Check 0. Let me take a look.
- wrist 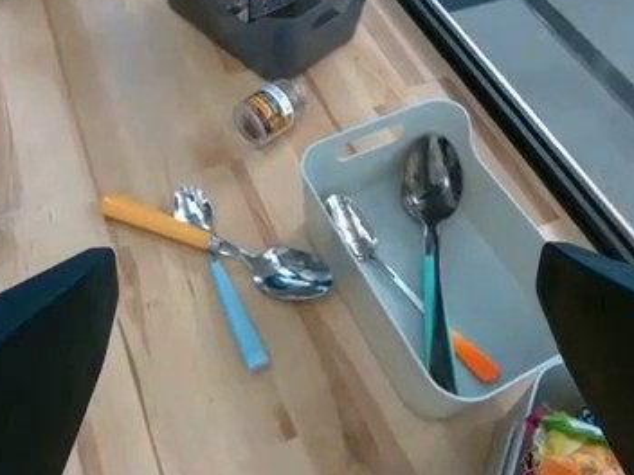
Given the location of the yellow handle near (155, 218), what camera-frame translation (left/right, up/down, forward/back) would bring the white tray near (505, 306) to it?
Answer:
left: 0.259 m, up: 0.063 m and forward: 0.020 m
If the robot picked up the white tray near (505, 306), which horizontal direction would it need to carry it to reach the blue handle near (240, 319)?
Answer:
left
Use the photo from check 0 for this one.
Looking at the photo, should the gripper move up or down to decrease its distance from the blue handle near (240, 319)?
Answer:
down
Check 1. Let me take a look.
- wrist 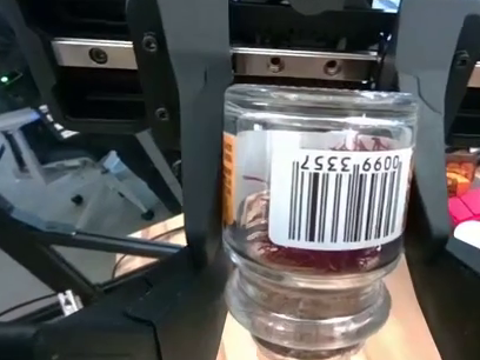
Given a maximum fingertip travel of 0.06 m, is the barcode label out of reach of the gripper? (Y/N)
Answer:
N
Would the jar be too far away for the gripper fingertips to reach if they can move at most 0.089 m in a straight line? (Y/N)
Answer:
N
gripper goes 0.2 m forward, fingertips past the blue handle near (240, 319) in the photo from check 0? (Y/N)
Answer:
N
